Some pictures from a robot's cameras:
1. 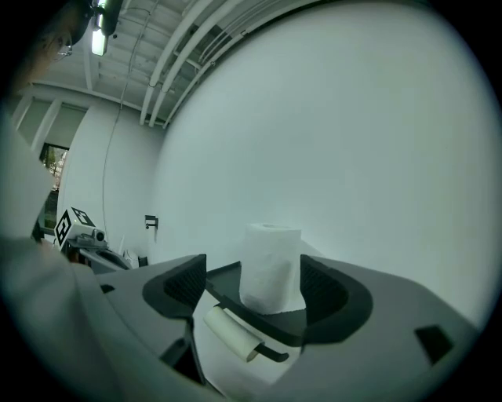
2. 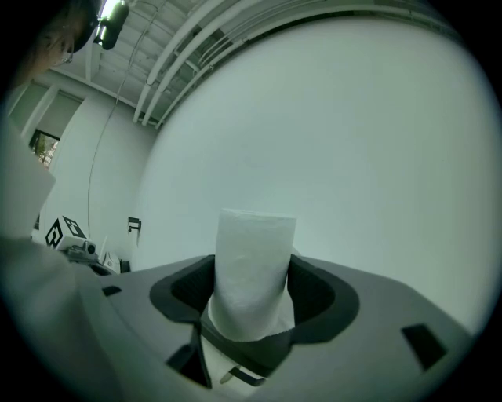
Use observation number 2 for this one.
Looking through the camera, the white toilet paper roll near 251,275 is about 8 cm away.
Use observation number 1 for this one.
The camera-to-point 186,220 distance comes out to 43 cm.
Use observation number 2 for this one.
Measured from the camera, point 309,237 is 14 cm away.
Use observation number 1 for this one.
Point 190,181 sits 47 cm from the camera.
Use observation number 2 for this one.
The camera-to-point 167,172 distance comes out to 54 cm.
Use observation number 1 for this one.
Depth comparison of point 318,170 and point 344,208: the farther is point 318,170.
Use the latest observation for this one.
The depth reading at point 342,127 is 14 cm.
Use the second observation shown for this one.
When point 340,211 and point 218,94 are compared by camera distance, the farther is point 218,94.
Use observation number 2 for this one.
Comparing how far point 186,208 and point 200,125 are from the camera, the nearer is point 186,208.
